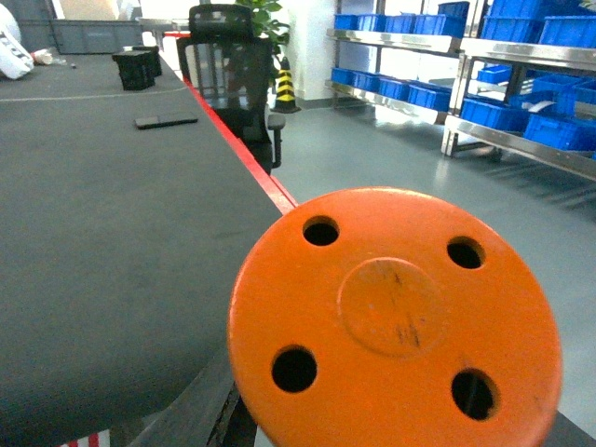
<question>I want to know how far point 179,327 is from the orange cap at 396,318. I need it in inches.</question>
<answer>14.4 inches</answer>
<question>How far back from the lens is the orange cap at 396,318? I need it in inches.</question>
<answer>2.8 inches</answer>
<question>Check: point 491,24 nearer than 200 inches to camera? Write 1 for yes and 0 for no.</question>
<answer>1</answer>
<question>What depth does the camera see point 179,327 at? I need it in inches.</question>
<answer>15.5 inches</answer>
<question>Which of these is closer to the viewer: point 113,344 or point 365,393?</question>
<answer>point 365,393</answer>
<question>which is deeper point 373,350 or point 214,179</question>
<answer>point 214,179</answer>
